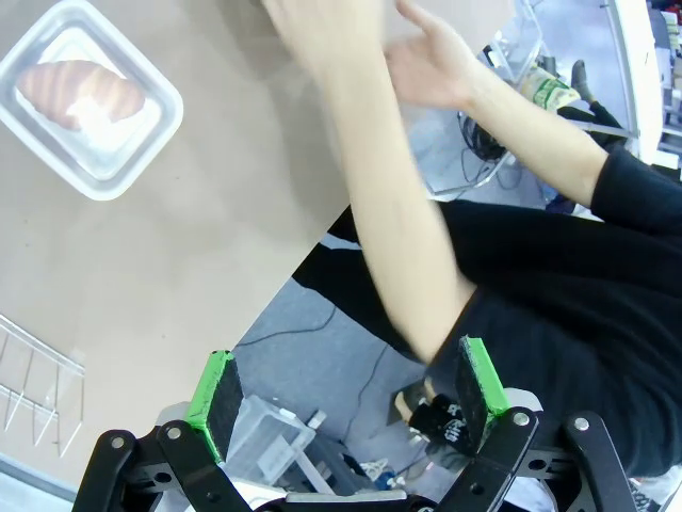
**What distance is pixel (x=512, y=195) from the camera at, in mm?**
2225 mm

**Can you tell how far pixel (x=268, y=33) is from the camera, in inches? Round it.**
16 in

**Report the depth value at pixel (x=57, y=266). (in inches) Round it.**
14 in

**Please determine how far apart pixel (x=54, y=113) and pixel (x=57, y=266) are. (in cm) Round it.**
17 cm

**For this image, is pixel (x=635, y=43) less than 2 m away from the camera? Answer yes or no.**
yes

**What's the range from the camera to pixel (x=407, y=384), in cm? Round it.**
233 cm

